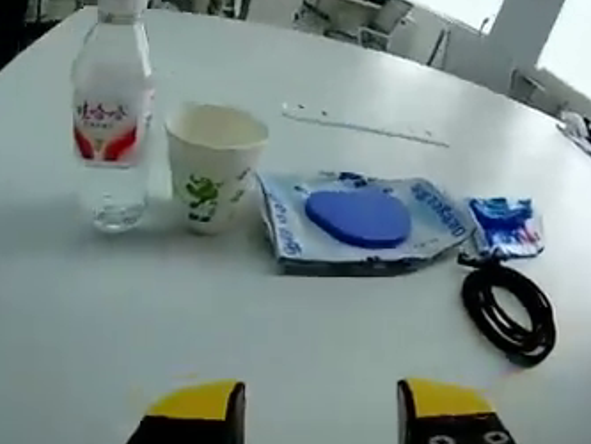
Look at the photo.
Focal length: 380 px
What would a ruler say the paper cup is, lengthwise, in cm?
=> Around 9.1 cm long.
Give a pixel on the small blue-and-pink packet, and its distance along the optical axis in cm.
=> (506, 222), 41.9 cm
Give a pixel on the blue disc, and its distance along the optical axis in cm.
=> (361, 221), 33.4 cm
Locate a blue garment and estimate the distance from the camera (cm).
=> I'd need a view that shows the blue garment, and this one doesn't.
